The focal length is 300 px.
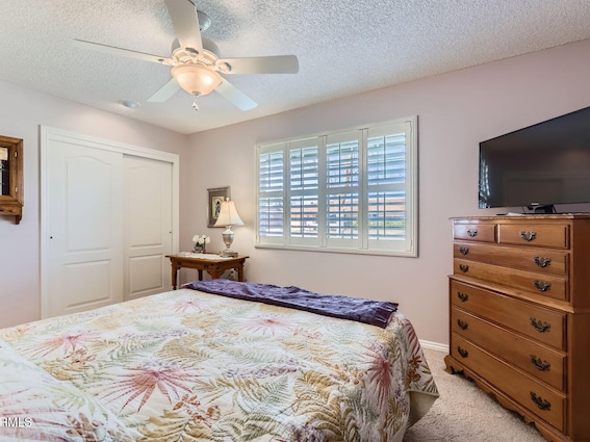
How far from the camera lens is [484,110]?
8.37ft

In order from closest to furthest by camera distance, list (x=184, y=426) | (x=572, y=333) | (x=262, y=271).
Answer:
(x=184, y=426), (x=572, y=333), (x=262, y=271)

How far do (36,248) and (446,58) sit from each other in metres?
4.21

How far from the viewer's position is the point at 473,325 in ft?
6.85

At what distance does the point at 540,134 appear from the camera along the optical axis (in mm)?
1942

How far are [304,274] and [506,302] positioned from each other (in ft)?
6.64

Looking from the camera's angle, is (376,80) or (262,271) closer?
(376,80)

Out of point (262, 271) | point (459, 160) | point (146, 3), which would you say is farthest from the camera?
point (262, 271)

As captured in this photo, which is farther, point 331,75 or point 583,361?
point 331,75

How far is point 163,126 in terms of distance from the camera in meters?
4.16

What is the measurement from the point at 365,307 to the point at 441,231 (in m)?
1.46

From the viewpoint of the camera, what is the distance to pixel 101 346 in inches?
46.6

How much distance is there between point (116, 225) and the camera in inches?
145

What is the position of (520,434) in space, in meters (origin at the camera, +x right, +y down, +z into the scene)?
(1.25, 1.19, 1.68)

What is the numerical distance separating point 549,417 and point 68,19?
12.0 feet

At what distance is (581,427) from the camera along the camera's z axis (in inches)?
58.3

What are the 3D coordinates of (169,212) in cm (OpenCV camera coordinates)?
(-184, -12, 434)

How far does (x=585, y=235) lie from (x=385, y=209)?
1.59 m

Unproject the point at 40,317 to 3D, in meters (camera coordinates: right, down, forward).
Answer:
(-2.60, 0.99, 3.02)

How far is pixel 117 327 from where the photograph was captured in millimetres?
1423

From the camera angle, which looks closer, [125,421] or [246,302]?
[125,421]

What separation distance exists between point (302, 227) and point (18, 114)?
3.05 metres

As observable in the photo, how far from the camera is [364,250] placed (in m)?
3.08
